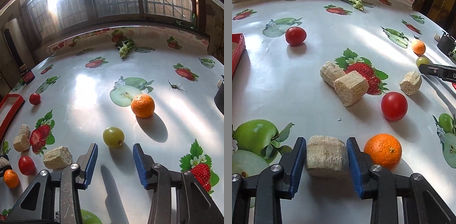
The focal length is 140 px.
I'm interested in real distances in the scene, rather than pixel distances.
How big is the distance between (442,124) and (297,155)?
0.690 ft

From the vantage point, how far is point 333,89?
0.168 m

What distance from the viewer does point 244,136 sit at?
4.50 inches

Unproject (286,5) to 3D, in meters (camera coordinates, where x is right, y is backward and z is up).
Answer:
(-0.157, -0.297, 0.309)

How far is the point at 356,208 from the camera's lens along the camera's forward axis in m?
0.108

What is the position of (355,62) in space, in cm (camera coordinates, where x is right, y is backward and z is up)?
(1.8, -20.5, 7.4)

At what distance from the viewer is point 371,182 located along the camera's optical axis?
74mm

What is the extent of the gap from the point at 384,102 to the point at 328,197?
11.2 cm

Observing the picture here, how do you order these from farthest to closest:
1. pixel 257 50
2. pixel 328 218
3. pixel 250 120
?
pixel 257 50 → pixel 250 120 → pixel 328 218

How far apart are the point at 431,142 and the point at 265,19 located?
15.66 inches

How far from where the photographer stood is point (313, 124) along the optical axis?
0.461ft

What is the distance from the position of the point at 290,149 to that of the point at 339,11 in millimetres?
369

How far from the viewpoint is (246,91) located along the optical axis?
0.139m

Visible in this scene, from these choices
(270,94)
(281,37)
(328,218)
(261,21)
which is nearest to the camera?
(328,218)

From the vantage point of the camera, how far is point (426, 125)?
0.571 feet

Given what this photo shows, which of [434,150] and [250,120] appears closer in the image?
[250,120]

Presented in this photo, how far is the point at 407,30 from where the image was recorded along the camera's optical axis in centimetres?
35.2

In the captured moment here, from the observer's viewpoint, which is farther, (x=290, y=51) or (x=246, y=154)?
(x=290, y=51)

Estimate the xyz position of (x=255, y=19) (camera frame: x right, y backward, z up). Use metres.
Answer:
(-0.206, -0.234, 0.223)

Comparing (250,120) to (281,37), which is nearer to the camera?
(250,120)

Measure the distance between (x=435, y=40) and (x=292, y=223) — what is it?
60.3 centimetres

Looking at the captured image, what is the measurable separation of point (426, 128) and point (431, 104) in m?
0.050

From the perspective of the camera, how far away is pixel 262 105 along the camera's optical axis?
0.448ft
